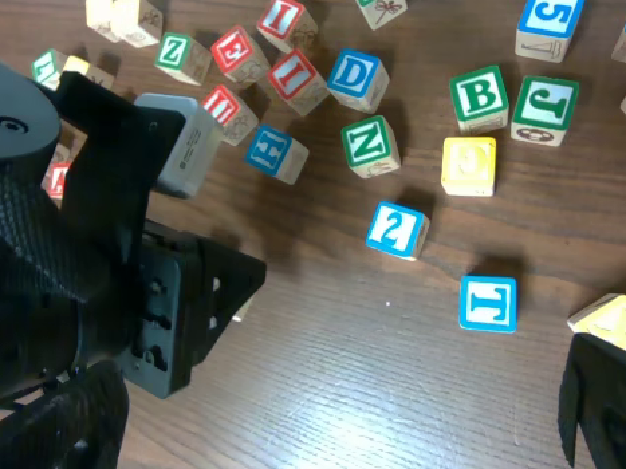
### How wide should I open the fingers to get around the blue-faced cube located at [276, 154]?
41 millimeters

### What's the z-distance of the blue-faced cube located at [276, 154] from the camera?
306 millimeters

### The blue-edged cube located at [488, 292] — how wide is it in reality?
30 millimeters

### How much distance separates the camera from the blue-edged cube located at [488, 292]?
246 millimeters

